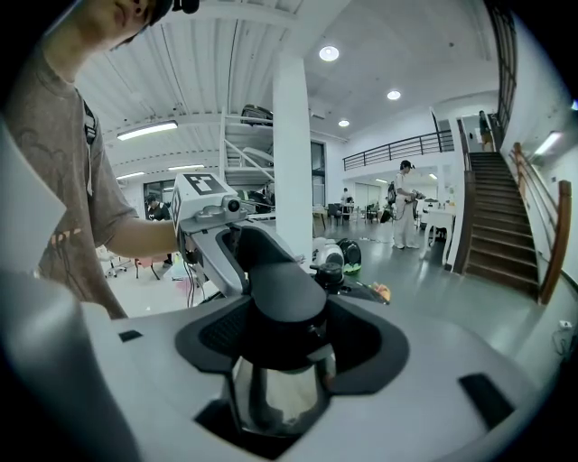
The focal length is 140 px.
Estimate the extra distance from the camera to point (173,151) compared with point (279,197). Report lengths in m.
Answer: 1.91 m
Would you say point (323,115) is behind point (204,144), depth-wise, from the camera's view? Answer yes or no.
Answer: Yes
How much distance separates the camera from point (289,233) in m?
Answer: 1.07 m
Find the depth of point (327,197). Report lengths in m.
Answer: 6.50 m
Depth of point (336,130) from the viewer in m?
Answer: 5.85 m
